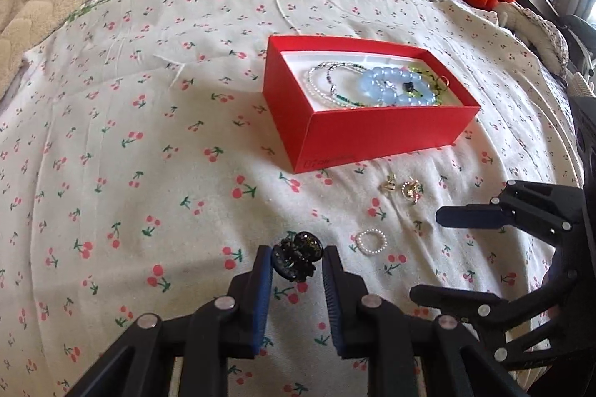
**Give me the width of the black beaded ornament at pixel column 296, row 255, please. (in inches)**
1.0 inches

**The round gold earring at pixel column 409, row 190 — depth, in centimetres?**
18.9 centimetres

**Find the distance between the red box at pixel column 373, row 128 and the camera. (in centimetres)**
16.0 centimetres

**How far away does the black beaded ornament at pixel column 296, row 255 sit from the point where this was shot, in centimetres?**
11.7 centimetres

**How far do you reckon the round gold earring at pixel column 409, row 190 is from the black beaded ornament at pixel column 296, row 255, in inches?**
4.7 inches

